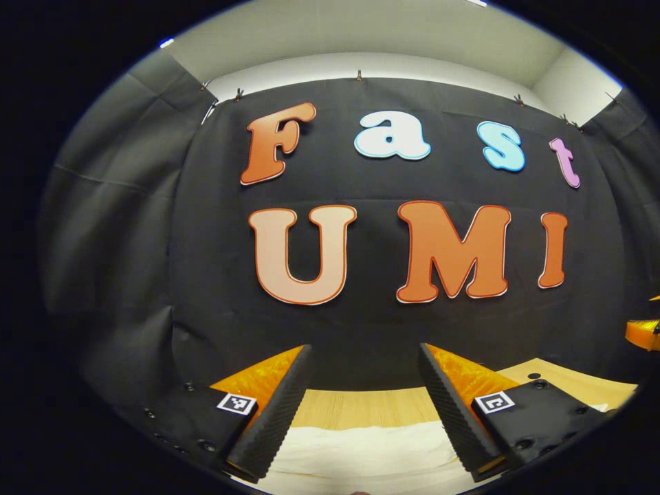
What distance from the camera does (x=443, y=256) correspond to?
423 millimetres

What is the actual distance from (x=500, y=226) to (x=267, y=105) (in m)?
0.762

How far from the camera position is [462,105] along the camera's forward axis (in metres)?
0.401

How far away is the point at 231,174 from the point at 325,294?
1.458ft

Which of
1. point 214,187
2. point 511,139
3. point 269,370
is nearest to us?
point 269,370

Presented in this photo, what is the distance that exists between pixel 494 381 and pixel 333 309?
438 millimetres

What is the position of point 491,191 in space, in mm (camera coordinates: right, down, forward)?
(365, -152, 392)

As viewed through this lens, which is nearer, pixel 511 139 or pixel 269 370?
pixel 269 370

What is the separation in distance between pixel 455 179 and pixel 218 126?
2.524ft

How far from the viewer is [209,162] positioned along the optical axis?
57.8 cm

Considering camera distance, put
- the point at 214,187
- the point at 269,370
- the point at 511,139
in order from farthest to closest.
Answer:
the point at 214,187 → the point at 511,139 → the point at 269,370

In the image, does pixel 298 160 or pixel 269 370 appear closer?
pixel 269 370

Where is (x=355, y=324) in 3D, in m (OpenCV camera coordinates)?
(0.053, 0.200, 0.474)

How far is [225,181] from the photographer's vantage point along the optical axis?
54.9cm

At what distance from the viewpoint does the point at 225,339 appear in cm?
55.4

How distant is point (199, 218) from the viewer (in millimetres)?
569

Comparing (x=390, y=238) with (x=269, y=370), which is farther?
(x=390, y=238)

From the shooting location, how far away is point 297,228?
0.488 m

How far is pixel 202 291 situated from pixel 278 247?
312 millimetres

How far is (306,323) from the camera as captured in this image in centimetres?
49.7

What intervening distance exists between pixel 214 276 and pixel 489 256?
27.73 inches

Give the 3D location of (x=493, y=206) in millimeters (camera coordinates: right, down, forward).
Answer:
(365, -110, 390)

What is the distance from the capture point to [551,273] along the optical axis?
34.4 cm
